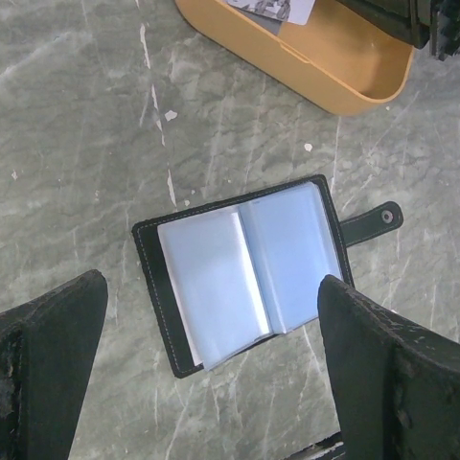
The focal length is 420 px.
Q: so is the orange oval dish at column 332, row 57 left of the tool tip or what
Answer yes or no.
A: no
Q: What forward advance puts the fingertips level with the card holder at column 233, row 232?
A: about 9.9 cm
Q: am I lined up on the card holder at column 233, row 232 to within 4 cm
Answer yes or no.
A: no
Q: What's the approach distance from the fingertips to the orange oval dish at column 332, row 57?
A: about 24.4 cm
